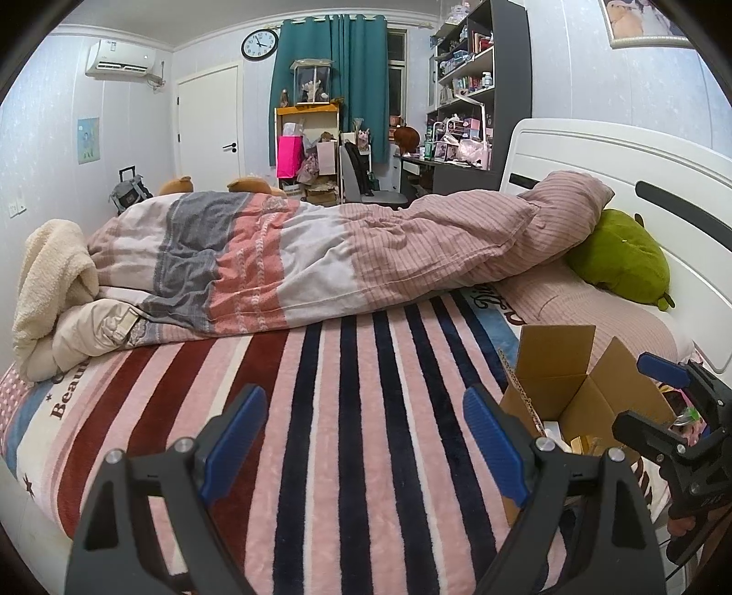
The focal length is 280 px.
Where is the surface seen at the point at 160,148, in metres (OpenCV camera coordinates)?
(-2.224, -1.752, 2.077)

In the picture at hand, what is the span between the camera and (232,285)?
52.3 cm

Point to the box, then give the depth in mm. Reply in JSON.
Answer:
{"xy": [562, 380], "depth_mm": 296}

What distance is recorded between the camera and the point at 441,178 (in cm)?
135.2

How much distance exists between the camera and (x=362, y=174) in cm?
193.5

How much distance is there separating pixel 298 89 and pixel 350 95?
20.34 inches

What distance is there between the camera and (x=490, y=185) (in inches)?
52.25

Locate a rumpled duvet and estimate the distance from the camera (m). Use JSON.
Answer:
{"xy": [320, 247], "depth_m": 0.575}

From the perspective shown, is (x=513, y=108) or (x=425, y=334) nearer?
(x=425, y=334)

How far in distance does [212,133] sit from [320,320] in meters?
3.065

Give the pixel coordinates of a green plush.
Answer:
[622,256]

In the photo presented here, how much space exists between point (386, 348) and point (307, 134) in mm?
2635

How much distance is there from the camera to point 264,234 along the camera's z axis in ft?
1.979

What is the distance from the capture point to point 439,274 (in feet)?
1.806

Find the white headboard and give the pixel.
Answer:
[641,160]

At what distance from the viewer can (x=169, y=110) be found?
200.1 cm

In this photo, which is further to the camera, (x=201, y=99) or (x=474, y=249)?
(x=201, y=99)

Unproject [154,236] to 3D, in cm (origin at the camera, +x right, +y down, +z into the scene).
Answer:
(-51.9, -18.0, 53.4)

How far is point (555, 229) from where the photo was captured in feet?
1.720

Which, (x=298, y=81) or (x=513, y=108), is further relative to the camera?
(x=298, y=81)

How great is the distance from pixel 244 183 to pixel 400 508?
82.3cm
